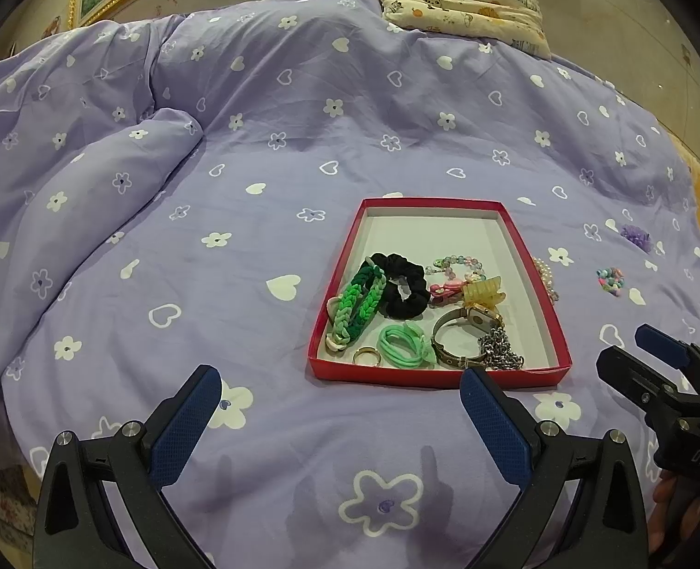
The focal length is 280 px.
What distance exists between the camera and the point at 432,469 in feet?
0.395

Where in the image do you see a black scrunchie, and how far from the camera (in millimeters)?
(402, 283), 299 millimeters

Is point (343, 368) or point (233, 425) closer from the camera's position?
point (233, 425)

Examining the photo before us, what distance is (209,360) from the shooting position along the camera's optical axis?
21.4 centimetres

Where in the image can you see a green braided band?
[354, 306]

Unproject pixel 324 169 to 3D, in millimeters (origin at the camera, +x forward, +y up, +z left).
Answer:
(500, 214, 47)

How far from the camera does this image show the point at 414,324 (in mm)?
234

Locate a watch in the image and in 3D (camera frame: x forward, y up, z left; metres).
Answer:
(465, 329), at (0.241, -0.041, -0.104)

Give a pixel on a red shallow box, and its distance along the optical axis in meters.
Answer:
(545,301), 0.223 meters

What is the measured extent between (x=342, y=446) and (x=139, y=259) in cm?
37.8

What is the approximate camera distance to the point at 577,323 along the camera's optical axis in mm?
229

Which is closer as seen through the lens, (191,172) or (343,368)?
(343,368)

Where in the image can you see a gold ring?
(367, 356)

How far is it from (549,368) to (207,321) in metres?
0.300

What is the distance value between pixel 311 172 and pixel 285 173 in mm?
50

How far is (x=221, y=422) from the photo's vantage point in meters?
0.167

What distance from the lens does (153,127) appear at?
0.453 metres

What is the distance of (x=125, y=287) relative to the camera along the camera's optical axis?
0.926 feet

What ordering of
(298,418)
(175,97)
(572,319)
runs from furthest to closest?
(175,97) → (572,319) → (298,418)

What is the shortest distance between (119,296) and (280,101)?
494mm

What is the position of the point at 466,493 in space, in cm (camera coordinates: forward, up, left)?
(11.0, -10.8, -6.2)

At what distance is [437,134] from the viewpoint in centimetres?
51.5

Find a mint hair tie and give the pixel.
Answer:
[400, 347]
